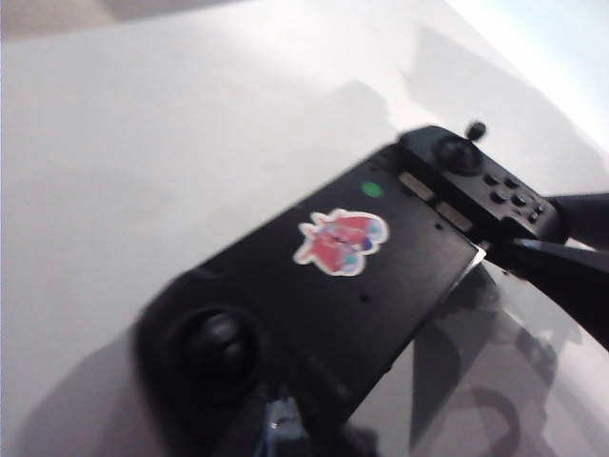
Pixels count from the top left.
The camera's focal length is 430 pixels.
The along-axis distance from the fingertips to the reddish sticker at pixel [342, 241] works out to 4.3 inches.
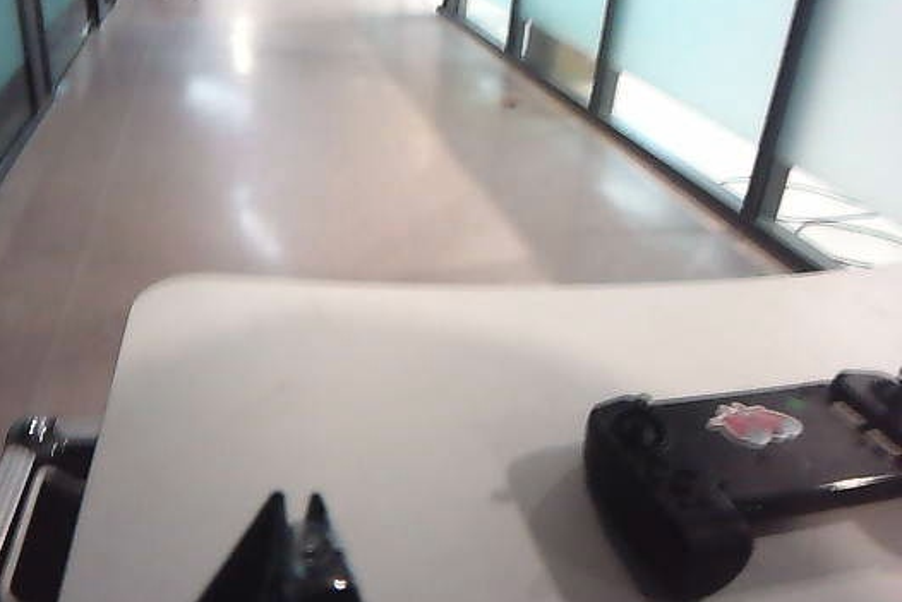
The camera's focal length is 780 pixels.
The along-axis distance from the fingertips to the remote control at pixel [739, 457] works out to 9.4 inches.
